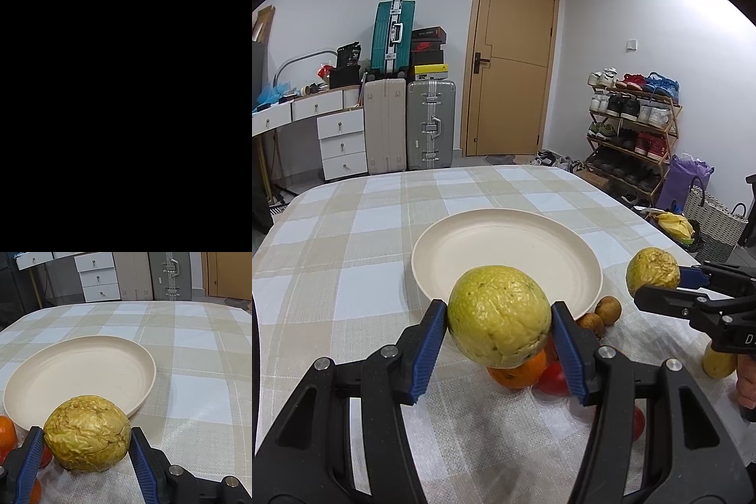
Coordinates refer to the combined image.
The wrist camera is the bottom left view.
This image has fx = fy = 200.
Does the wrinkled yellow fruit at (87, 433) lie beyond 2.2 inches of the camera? yes
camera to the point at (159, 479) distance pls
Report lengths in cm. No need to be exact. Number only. 7
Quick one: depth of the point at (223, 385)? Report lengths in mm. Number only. 245
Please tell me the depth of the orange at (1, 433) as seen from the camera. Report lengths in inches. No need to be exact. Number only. 6
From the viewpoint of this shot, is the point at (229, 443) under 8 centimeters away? no
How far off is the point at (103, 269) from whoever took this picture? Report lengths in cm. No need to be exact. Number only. 163
